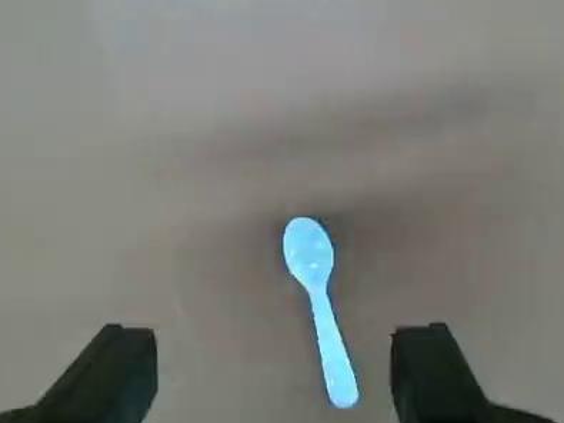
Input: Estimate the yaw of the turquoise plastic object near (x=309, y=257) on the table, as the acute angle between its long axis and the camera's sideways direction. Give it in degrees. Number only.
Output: 79
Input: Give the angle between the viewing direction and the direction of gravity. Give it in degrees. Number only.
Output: 20
